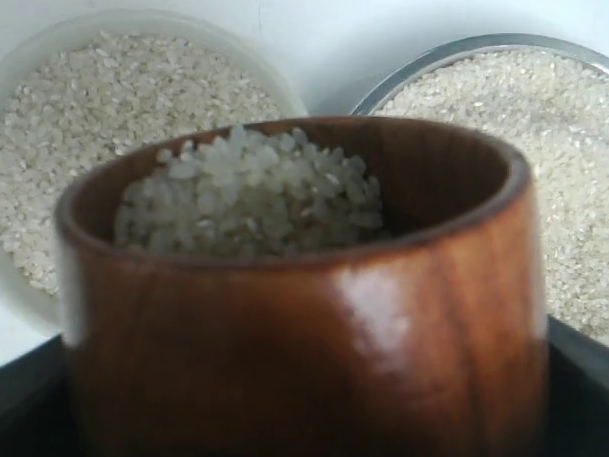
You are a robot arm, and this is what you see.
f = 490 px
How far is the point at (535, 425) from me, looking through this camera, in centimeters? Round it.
8 centimeters.
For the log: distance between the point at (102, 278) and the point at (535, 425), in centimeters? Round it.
7 centimeters.
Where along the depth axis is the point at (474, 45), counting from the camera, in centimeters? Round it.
23 centimeters.
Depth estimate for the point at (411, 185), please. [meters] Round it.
0.11 meters.
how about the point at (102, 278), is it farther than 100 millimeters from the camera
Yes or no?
No.
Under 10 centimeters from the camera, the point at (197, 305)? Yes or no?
Yes.
